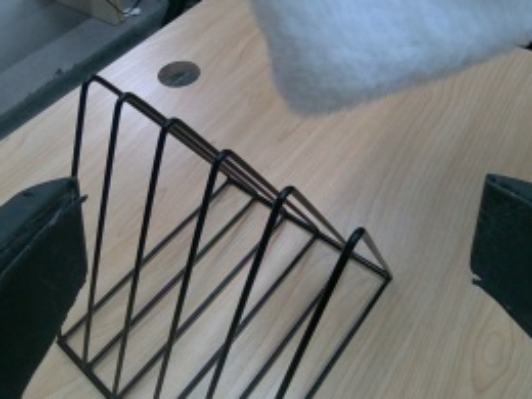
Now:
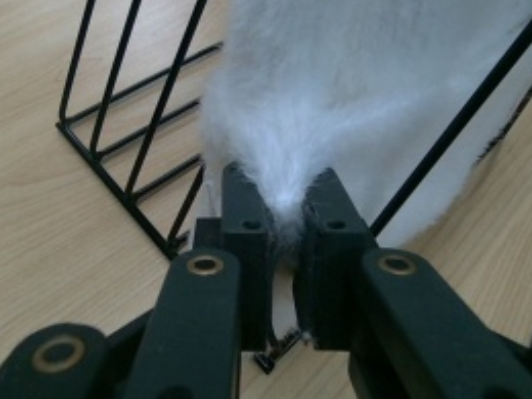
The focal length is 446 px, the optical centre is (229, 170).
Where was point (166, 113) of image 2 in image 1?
[135, 314]
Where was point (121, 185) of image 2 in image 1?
[109, 386]
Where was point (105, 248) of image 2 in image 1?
out of view
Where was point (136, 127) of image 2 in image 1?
[114, 331]
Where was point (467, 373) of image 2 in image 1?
on the gripper
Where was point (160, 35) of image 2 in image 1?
[124, 234]
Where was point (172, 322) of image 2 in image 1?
on the gripper
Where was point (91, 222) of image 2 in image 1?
out of view
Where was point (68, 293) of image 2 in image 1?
out of view
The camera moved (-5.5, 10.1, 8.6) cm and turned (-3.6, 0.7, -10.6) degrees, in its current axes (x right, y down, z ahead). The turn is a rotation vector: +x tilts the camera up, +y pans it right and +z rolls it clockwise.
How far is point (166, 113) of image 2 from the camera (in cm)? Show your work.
In image 1: (135, 314)
Lens distortion: small
Corrected for the turn = (135, 314) rotated by (3.6, -0.7, 10.6) degrees = (109, 264)
Disparity in y = 264 − 113 = 151 px
Pixels from centre = 264 − 170 = 94 px
Depth = (focal length × move down − pixels from centre × move ahead) / disparity = (446 × 10.1 − 94 × 8.6) / 151 = (4504.6 − 808.4) / 151 = 3696.2 / 151 = 24.5 cm
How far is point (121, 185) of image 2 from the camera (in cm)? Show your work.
In image 1: (109, 386)
Lens distortion: small
Corrected for the turn = (109, 386) rotated by (3.6, -0.7, 10.6) degrees = (72, 328)
Disparity in y = 328 − 185 = 143 px
Pixels from centre = 328 − 170 = 158 px
Depth = (focal length × move down − pixels from centre × move ahead) / disparity = (446 × 10.1 − 158 × 8.6) / 143 = (4504.6 − 1358.8) / 143 = 3145.8 / 143 = 22.0 cm
